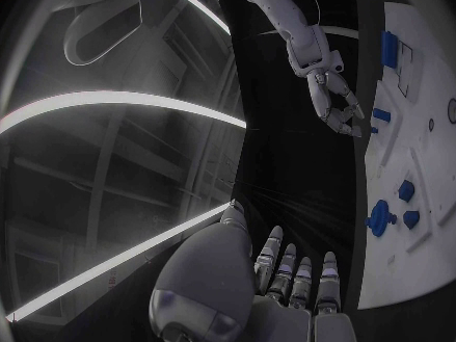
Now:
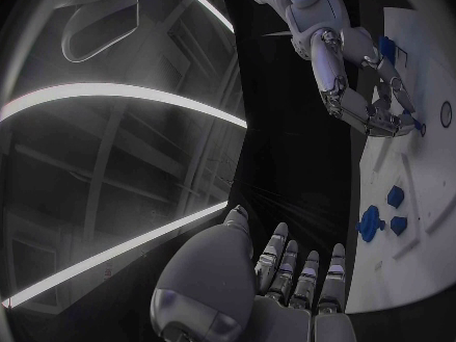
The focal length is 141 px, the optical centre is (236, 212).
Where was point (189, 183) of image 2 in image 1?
[190, 186]
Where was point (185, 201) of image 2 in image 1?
[187, 204]
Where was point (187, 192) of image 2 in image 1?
[188, 196]
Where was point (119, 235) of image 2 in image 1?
[122, 242]
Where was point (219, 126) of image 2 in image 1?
[218, 127]
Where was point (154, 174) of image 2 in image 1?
[154, 179]
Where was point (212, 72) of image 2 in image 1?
[209, 74]
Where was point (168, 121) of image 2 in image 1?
[167, 125]
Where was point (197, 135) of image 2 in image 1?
[197, 138]
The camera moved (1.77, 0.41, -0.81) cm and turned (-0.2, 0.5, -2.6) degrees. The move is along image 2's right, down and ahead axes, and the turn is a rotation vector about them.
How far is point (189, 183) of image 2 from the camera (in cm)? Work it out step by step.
In image 1: (190, 186)
Lens distortion: too large to triangulate
Depth by eye ≈ 243.8 cm
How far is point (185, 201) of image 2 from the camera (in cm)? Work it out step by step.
In image 1: (187, 204)
Lens distortion: small
With the camera's turn undone = (187, 204) rotated by (0.2, -0.5, 2.6) degrees = (186, 201)
Parallax in x = 186 − 185 = 1 px, too small to triangulate
Depth by eye ≈ 248.1 cm
